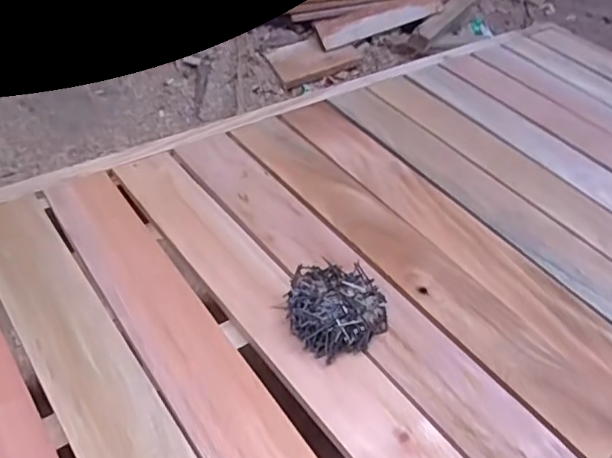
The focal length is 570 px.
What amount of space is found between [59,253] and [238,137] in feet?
0.86

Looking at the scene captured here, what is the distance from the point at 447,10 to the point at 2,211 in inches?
59.73

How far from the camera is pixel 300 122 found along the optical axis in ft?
2.46

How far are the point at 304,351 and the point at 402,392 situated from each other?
0.09 metres

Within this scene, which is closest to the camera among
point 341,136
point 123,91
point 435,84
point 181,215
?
point 181,215

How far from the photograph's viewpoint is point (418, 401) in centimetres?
47.1

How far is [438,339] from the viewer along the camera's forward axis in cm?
51.9

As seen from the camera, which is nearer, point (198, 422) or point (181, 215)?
point (198, 422)

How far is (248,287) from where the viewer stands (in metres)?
0.54

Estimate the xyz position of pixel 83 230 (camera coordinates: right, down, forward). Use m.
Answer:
(-0.223, 0.001, 0.574)

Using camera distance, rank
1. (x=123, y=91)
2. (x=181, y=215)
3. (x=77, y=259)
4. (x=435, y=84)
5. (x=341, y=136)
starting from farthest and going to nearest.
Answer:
(x=123, y=91)
(x=435, y=84)
(x=341, y=136)
(x=181, y=215)
(x=77, y=259)

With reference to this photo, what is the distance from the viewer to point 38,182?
24.71 inches

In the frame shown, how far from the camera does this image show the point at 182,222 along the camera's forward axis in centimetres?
59.6

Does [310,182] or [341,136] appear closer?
[310,182]

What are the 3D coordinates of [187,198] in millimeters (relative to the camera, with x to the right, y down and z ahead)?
(-129, -33, 624)

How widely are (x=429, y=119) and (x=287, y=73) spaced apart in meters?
0.77

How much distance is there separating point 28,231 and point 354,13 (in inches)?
46.15

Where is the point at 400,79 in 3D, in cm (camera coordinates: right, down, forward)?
(14.4, -22.7, 86.9)

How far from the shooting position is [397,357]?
0.50 m

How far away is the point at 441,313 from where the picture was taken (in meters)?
0.54

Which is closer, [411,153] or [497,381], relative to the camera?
[497,381]

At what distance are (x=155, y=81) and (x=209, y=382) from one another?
1134 mm

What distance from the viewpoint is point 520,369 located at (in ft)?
1.65
